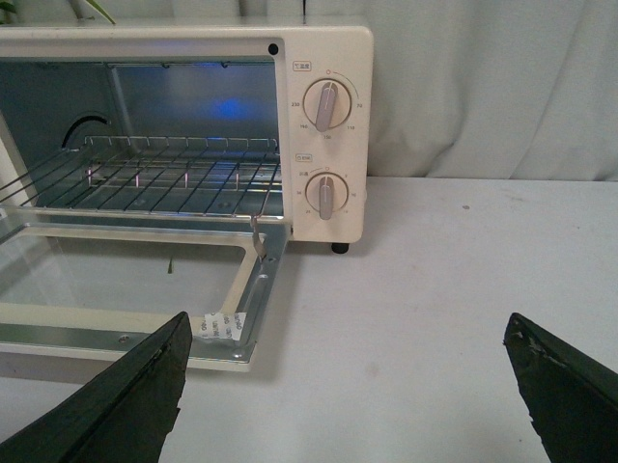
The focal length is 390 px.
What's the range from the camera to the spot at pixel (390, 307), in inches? about 13.0 inches
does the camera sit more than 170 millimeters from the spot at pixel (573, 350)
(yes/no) no
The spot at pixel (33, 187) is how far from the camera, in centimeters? about 37.8 centimeters
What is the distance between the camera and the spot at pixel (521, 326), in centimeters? about 9.2 centimeters
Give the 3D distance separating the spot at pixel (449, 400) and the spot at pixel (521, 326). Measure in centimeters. about 18.8 centimeters
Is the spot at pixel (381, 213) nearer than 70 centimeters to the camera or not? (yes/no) yes
